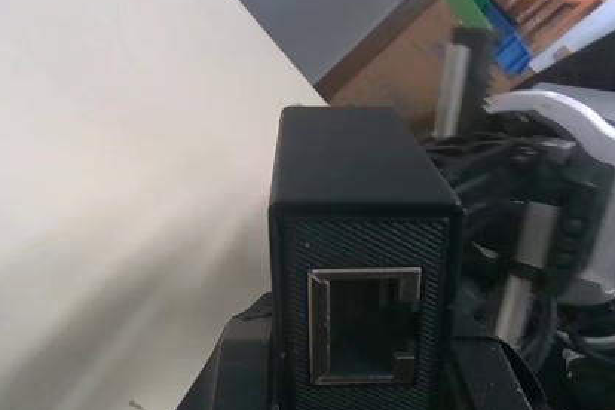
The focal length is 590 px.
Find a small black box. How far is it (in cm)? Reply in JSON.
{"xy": [363, 211], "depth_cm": 6.5}
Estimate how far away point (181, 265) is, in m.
0.262
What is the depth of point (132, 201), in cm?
26.1
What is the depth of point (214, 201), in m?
0.316
